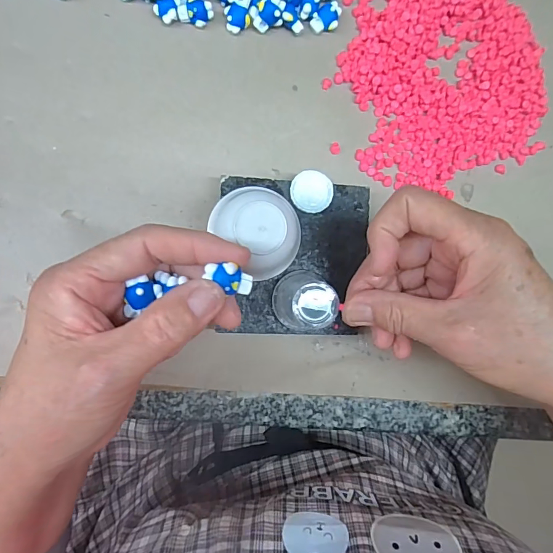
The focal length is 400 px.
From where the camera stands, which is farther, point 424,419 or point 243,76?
point 424,419

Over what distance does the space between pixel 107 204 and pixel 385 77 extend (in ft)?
0.67

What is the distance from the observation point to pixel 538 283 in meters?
0.17

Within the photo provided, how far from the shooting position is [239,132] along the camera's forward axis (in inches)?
10.46

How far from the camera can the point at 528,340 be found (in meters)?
0.17

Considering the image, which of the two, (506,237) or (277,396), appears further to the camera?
(277,396)

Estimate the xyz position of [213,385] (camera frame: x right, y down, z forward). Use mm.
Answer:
(-43, 73, 270)

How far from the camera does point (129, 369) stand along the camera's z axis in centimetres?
15.4

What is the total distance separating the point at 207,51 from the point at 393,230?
17.8 centimetres

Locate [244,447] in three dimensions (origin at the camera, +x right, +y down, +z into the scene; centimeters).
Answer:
(-2.4, 13.0, 30.4)

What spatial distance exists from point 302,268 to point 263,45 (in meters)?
0.15

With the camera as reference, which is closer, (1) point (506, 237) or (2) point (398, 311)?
(1) point (506, 237)

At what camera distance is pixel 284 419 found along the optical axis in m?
0.28

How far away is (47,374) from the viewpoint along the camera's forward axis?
15.5cm

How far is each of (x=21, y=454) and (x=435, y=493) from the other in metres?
0.23

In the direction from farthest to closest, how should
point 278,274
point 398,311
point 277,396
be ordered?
point 277,396 > point 278,274 > point 398,311

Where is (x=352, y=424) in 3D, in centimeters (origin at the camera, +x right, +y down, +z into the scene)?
(5.5, 10.7, 28.8)

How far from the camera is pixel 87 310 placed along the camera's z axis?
16.1 cm

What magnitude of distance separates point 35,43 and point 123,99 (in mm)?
63

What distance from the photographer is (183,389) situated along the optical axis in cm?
27.1

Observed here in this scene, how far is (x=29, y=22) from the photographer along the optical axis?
0.25 metres

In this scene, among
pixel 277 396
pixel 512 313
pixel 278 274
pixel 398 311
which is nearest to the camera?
pixel 512 313

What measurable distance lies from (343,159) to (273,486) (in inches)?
8.91
